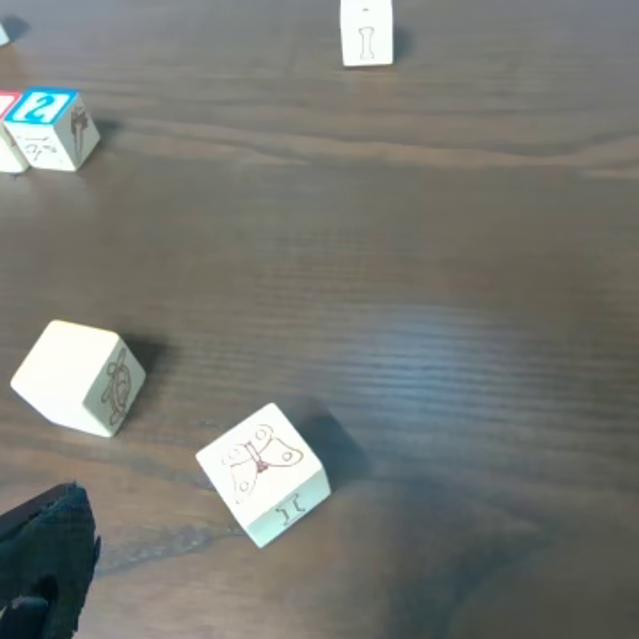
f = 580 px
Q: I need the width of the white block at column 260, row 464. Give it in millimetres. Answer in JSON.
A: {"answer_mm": 29}
